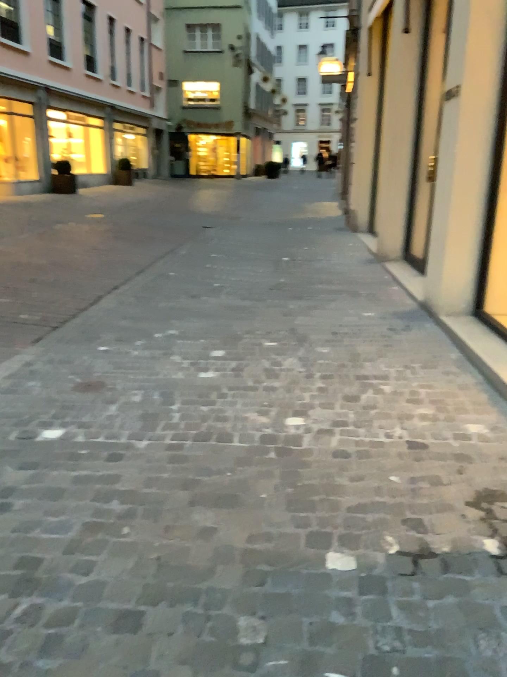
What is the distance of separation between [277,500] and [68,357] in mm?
2173

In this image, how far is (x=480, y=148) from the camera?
4.01 metres

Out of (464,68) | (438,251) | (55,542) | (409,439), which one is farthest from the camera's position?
(438,251)

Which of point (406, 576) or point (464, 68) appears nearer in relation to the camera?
point (406, 576)

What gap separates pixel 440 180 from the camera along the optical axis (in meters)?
4.28

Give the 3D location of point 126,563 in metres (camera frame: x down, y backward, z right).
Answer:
(0.76, -1.84, -0.41)

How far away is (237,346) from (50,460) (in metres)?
1.72

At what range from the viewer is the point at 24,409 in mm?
3047

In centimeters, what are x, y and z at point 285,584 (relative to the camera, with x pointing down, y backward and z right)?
(78, -174, 10)

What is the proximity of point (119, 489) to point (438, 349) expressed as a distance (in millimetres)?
2456

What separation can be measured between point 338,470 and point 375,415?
0.59 meters

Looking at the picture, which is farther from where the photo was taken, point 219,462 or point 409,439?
point 409,439

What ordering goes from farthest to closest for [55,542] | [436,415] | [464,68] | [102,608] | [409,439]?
[464,68] > [436,415] > [409,439] > [55,542] > [102,608]

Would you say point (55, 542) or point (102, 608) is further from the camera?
point (55, 542)

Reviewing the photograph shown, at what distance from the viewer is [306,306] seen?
196 inches

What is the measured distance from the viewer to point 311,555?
1864 mm

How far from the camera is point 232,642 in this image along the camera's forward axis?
1.54 meters

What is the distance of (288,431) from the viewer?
2.74 m

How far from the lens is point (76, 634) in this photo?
5.15 feet

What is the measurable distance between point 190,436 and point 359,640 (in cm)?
134

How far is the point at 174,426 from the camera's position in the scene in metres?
2.79

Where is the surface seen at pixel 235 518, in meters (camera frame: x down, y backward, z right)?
(0.68, -2.06, -0.06)

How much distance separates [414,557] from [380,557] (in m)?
0.11
